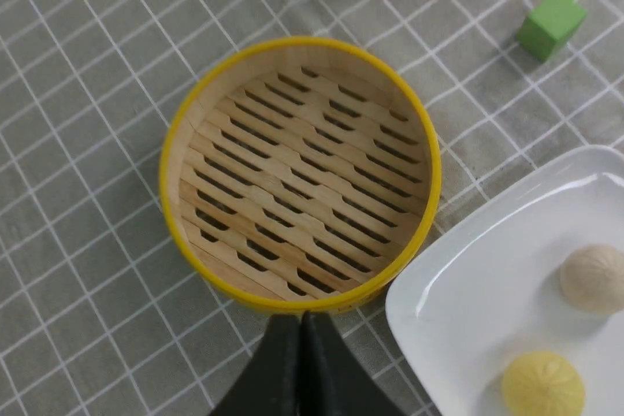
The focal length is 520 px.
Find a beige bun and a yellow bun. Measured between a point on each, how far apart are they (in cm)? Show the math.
Beige bun: pixel (600, 279), depth: about 37.2 cm
Yellow bun: pixel (543, 385), depth: about 36.1 cm
Offset across the image: about 8.5 cm
Depth offset = 37.2 - 36.1 = 1.1 cm
Distance = sqrt(offset across the image^2 + depth offset^2) = sqrt(8.5^2 + 1.1^2) = 8.6 cm
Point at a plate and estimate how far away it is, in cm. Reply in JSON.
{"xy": [470, 266], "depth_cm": 42.0}
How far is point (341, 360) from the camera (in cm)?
9.3
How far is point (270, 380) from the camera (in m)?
0.09
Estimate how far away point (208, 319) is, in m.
0.44
